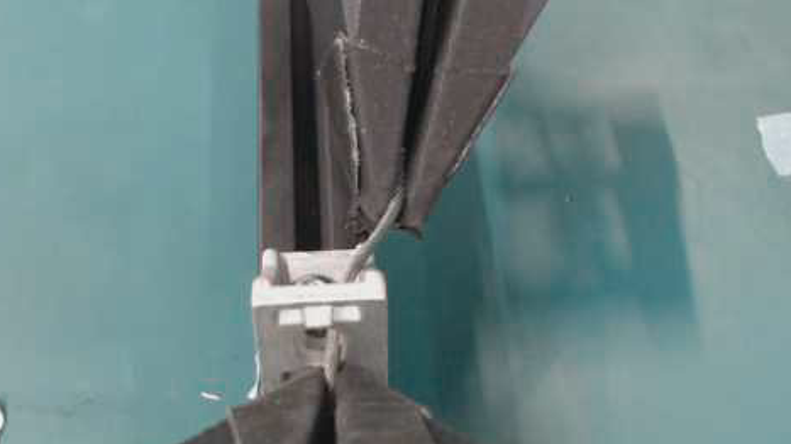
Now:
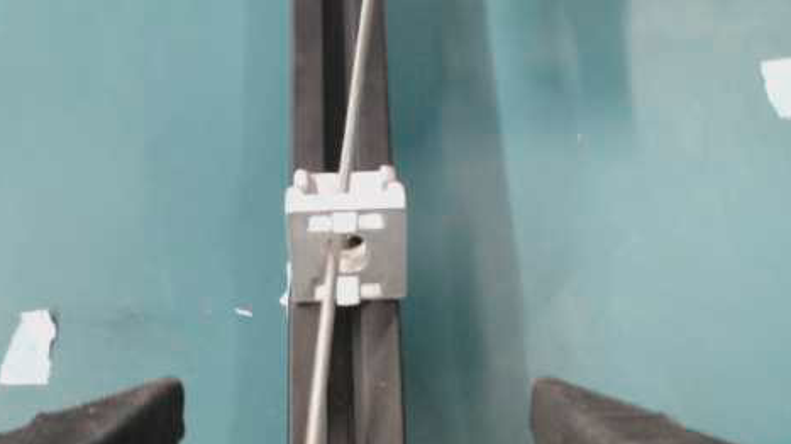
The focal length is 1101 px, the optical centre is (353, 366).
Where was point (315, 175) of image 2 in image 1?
[286, 254]
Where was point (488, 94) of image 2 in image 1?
[470, 153]
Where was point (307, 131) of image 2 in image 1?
[276, 205]
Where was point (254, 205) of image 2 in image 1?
[221, 277]
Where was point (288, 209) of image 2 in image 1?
[256, 302]
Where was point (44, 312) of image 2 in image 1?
out of view
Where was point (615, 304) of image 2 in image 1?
[611, 382]
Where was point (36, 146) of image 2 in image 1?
out of view
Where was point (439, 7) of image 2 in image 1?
hidden
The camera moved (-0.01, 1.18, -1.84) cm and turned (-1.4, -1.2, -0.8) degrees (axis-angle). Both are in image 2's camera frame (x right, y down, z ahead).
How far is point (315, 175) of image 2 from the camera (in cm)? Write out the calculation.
Match in image 1: (286, 254)
Lens distortion: small
Without the rotation = (286, 254) rotated by (1.4, 1.2, 0.8) degrees = (311, 226)
Shift in y = 226 − 175 = 51 px
Pixels from centre = 226 − 366 = -140 px
Depth = (focal length × move down − pixels from centre × move ahead) ÷ shift = (1101 × 1.18 − (-140) × (-1.84)) ÷ 51 = (1299.18 − 257.6) ÷ 51 = 1041.58 ÷ 51 = 20.4 cm
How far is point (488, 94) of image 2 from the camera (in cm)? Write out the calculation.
Match in image 1: (470, 153)
Lens distortion: small
Without the rotation = (470, 153) rotated by (1.4, 1.2, 0.8) degrees = (497, 126)
Shift in y = 126 − 94 = 32 px
Pixels from centre = 126 − 366 = -240 px
Depth = (focal length × move down − pixels from centre × move ahead) ÷ shift = (1101 × 1.18 − (-240) × (-1.84)) ÷ 32 = (1299.18 − 441.6) ÷ 32 = 857.58 ÷ 32 = 26.8 cm
